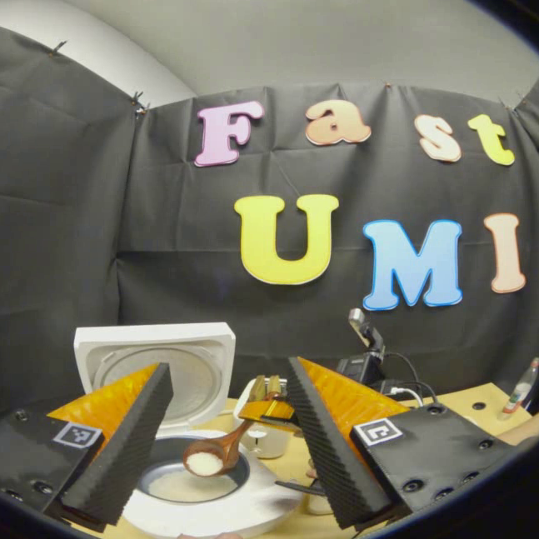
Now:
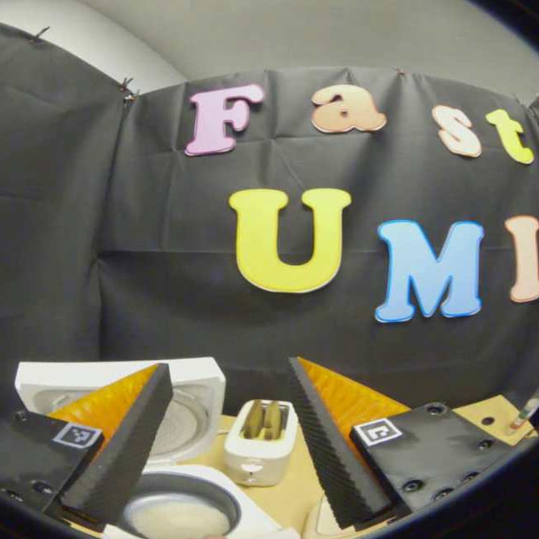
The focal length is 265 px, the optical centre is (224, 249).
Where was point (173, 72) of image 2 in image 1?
[181, 86]
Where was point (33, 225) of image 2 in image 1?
[59, 227]
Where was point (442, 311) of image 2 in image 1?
[425, 300]
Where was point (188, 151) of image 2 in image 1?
[197, 162]
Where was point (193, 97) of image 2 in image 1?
[200, 113]
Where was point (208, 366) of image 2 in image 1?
[223, 329]
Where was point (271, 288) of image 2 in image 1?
[271, 281]
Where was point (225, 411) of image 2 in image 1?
[231, 390]
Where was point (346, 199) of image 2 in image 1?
[335, 203]
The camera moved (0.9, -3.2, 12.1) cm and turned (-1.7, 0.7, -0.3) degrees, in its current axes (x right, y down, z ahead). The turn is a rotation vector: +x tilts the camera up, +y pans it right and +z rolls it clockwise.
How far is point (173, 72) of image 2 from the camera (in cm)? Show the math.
Same point in image 1: (181, 86)
Lens distortion: too large to triangulate
Depth by eye ≈ 209.4 cm
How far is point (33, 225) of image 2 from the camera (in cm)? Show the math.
Same point in image 1: (59, 227)
Lens distortion: too large to triangulate
Depth by eye ≈ 69.9 cm
